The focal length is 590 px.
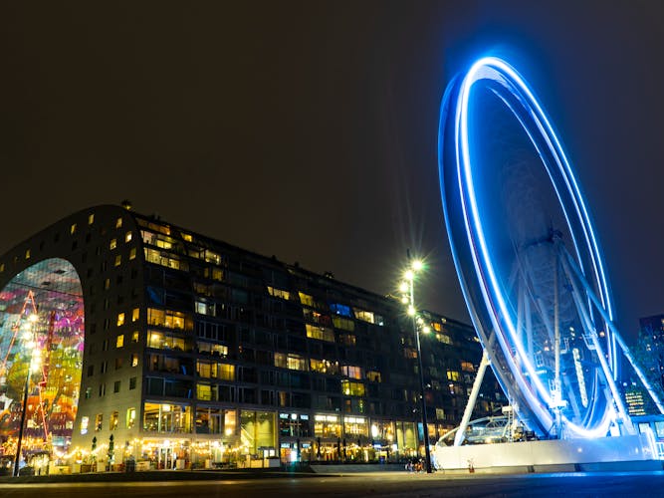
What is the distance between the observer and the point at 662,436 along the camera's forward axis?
49.4m

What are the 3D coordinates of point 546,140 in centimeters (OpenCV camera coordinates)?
(1418, -716, 3967)

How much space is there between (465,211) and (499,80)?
9.66 metres

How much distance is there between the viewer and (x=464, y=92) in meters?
34.1

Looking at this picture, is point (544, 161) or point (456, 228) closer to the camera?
point (456, 228)

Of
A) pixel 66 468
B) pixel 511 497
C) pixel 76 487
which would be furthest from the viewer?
pixel 66 468

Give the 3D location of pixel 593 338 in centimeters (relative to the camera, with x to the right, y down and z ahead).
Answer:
(1695, 577, 3883)

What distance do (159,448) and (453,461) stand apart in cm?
4707

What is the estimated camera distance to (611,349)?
139ft

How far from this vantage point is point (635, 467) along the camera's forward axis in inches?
1321

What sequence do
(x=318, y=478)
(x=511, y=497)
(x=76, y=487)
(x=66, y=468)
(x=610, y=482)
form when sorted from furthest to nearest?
(x=66, y=468), (x=318, y=478), (x=76, y=487), (x=610, y=482), (x=511, y=497)

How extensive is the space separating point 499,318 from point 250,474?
78.3 feet

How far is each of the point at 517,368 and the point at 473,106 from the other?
52.2 feet

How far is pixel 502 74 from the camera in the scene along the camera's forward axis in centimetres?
3708

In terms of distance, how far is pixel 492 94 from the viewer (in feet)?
129

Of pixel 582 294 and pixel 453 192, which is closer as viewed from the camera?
pixel 453 192

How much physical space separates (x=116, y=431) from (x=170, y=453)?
7.41 metres

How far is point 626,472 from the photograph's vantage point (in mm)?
30279

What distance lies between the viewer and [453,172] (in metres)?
34.1

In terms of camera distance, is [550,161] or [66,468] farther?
[66,468]

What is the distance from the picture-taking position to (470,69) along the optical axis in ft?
112

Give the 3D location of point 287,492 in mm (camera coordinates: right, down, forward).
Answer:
(-1392, 7554, 18378)

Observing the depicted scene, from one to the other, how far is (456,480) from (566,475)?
19.2ft
